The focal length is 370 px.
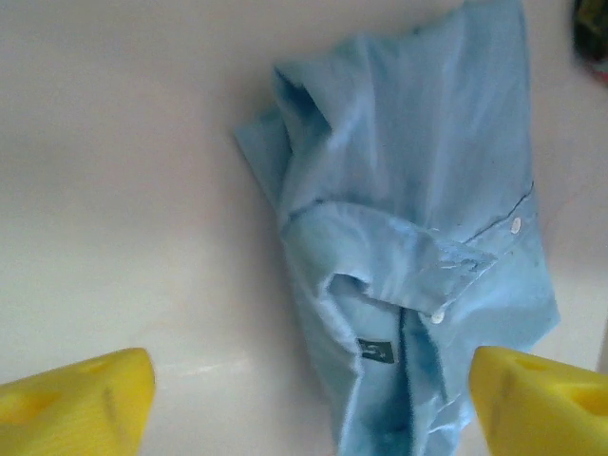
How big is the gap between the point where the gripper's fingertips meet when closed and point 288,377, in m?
0.142

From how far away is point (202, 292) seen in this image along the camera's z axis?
185mm

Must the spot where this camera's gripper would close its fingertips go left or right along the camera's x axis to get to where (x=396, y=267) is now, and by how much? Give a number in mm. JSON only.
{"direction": "right", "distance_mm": 47}

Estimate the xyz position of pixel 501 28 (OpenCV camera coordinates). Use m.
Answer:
(0.113, -0.114, 0.212)

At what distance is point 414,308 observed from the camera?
8.47 inches

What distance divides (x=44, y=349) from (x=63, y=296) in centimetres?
2.2

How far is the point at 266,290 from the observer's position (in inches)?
8.10

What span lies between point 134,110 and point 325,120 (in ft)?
0.262

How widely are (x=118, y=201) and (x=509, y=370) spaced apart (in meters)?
0.151

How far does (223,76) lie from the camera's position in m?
0.175

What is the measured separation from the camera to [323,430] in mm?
248

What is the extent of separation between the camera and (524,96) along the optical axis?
0.775 ft

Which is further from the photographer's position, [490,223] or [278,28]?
[490,223]

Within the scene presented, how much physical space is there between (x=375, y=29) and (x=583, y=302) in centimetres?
50.0

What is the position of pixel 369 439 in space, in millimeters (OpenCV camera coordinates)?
(41, 136, 237)

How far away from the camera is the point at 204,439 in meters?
0.197

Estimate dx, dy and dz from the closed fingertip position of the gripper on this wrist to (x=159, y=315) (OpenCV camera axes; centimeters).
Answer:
(-6.9, 0.6, 8.0)

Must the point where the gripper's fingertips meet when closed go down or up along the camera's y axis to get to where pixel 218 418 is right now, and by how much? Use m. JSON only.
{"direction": "down", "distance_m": 0.068}

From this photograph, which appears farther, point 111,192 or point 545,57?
point 545,57

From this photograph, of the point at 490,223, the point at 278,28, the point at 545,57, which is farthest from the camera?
the point at 545,57

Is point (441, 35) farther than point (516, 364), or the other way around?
point (441, 35)

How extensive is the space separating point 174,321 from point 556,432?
156 millimetres

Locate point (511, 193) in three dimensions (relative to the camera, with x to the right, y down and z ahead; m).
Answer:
(0.137, -0.023, 0.245)

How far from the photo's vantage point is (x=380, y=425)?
0.782 feet

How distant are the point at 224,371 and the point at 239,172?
0.105 meters

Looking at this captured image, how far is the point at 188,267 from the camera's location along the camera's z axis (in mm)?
179

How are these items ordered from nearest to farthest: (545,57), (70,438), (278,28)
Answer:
(70,438) → (278,28) → (545,57)
